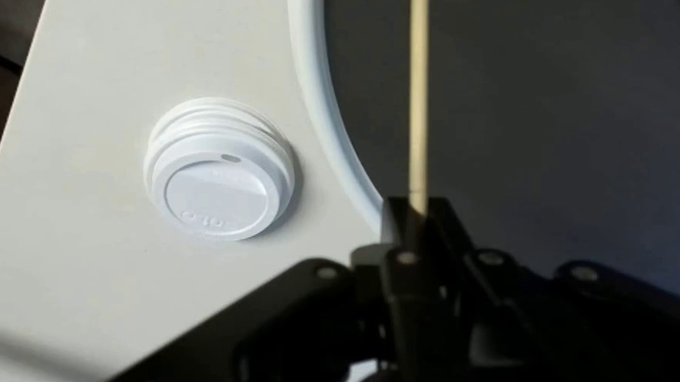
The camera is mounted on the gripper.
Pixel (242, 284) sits forty-one centimetres from the camera.
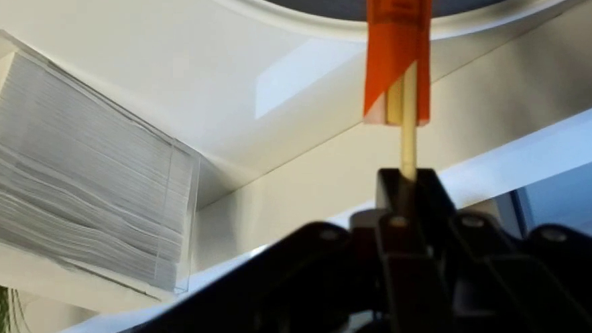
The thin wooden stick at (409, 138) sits fifteen centimetres from the camera.
